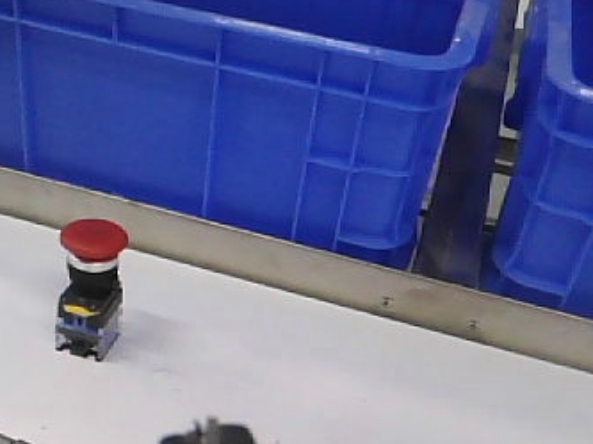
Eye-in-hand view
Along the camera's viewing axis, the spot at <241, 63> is fifty-four centimetres out.
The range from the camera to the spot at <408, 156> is fifty-five centimetres.
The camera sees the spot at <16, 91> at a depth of fifty-nine centimetres.
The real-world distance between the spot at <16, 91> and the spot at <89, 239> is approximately seventeen centimetres.
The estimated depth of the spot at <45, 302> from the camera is fifty-five centimetres.
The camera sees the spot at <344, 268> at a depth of fifty-nine centimetres.
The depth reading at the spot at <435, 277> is fifty-nine centimetres.
